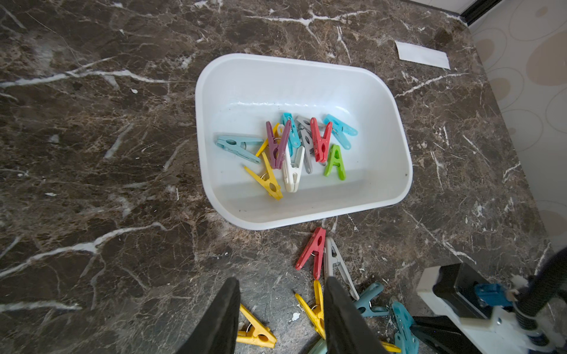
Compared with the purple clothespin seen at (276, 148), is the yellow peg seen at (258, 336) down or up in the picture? down
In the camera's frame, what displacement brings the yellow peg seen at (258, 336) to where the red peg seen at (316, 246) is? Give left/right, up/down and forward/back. right 6.5cm / up 7.5cm / forward 3.5cm
